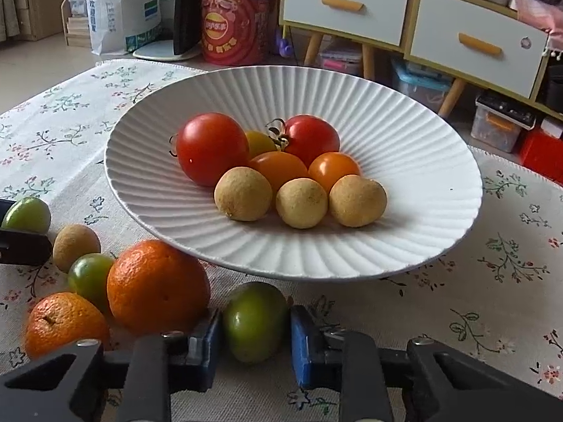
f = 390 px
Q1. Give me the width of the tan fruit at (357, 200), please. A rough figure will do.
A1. 3cm.

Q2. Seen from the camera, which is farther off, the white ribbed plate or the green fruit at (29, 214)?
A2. The white ribbed plate.

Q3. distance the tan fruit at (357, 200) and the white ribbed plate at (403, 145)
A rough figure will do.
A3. 8cm.

